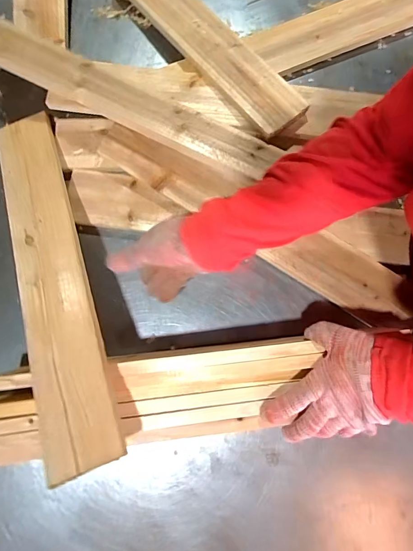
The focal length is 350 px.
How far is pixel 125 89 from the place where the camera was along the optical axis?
47.4cm

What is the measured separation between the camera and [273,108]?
473 mm

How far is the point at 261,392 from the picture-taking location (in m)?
0.402

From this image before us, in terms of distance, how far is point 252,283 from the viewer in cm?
49.9

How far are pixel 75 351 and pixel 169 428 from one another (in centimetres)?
13.4

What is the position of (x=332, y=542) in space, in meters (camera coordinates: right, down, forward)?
(0.160, 0.336, 0.461)

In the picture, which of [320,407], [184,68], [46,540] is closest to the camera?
[320,407]

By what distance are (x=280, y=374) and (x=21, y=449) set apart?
29.4 centimetres

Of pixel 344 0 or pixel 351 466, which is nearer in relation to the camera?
pixel 351 466

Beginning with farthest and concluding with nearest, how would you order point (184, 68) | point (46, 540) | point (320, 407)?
point (184, 68), point (46, 540), point (320, 407)

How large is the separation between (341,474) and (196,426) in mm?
224

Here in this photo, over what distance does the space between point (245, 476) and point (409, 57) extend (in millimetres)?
676

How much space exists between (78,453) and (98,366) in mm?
81

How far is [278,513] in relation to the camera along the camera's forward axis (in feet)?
1.510

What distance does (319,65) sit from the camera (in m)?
0.535

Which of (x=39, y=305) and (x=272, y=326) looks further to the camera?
(x=272, y=326)

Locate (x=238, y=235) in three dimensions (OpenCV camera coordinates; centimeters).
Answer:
(3.3, -4.1, 35.3)

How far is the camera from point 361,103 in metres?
0.494

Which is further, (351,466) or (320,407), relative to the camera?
(351,466)

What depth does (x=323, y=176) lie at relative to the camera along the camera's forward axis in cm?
32.6

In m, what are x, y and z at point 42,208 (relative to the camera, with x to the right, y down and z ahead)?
(-0.213, -0.089, 0.451)

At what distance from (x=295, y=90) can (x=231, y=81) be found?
0.095m

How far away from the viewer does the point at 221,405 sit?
400 mm
